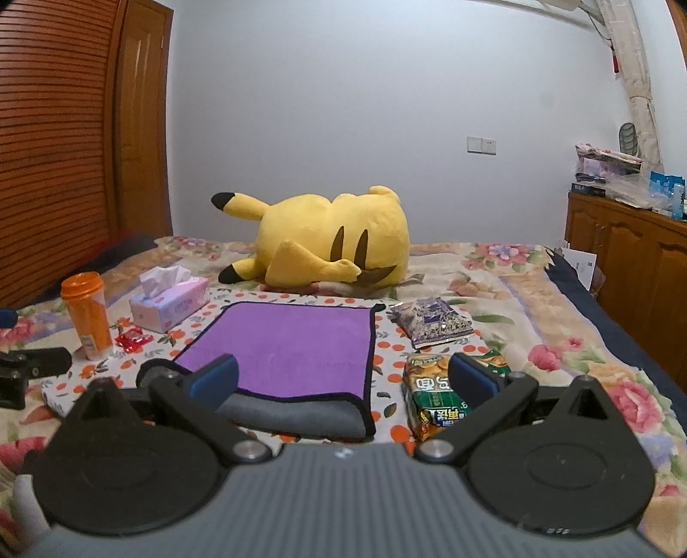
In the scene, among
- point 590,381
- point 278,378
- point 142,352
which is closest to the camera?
point 590,381

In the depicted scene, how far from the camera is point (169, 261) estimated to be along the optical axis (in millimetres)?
911

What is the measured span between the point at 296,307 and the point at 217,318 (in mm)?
157

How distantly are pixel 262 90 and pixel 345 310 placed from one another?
1638 mm

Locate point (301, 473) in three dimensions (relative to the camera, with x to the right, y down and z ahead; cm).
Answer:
(-0.8, 3.4, 4.9)

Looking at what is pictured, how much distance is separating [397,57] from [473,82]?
1.482ft

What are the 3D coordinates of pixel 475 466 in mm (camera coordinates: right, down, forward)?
(24, 34, 48)

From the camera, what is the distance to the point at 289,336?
1.707 ft

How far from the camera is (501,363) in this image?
0.367 metres

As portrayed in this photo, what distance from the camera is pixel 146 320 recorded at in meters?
0.510

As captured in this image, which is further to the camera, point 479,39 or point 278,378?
point 479,39

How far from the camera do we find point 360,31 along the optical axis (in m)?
1.420

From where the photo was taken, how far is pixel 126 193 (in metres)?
1.493

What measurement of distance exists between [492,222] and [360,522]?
190.5 centimetres

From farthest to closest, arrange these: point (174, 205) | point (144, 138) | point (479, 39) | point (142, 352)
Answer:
point (174, 205), point (144, 138), point (479, 39), point (142, 352)

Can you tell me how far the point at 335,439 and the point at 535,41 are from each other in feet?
7.307

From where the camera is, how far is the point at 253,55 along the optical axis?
1531 millimetres

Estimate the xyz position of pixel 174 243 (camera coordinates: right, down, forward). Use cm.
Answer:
(-63.5, -14.4, 105.8)

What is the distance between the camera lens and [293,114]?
164.9cm

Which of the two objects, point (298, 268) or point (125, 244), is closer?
point (298, 268)

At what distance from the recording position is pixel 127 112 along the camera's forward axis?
1356 millimetres

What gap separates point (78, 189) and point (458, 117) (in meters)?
1.805

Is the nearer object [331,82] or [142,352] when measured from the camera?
[142,352]
